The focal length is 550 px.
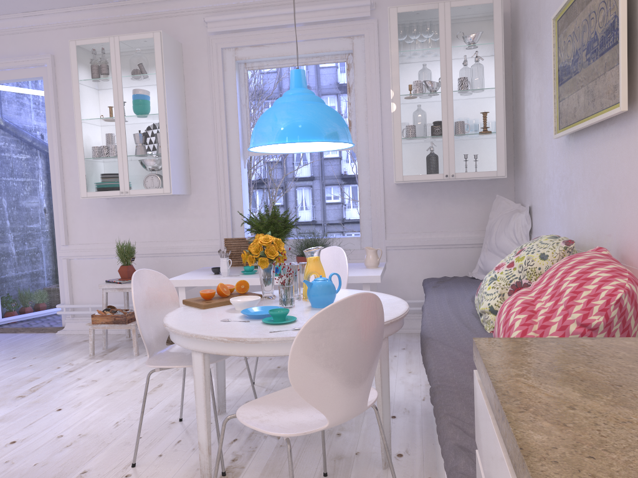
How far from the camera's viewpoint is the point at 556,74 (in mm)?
2816

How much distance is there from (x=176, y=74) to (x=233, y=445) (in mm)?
3247

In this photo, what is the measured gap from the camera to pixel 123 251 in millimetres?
4472

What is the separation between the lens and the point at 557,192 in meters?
3.11

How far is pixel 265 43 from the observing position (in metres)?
4.69

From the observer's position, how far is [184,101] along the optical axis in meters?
4.82

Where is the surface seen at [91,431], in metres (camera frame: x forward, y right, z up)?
(2.84, -1.17, -0.99)

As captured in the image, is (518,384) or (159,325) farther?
(159,325)

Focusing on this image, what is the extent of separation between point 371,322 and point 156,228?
3.63 metres

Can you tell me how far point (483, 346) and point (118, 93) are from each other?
4.23 meters

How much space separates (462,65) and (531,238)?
1351 mm

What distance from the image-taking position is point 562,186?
9.91ft

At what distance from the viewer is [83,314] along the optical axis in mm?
5156

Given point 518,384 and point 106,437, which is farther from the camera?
point 106,437

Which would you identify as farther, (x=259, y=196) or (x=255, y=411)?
(x=259, y=196)

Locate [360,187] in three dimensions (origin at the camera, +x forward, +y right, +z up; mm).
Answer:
(4669, 350, 440)

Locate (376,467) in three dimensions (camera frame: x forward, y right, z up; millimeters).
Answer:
(2323, 242, -960)

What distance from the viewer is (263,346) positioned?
2078mm

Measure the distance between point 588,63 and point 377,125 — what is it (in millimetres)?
2356

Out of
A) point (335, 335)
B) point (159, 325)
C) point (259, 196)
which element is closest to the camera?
point (335, 335)

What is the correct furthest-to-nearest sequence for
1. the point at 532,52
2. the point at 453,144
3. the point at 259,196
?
the point at 259,196
the point at 453,144
the point at 532,52

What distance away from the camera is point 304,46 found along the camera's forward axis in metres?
4.66

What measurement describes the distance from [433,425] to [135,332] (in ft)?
8.22
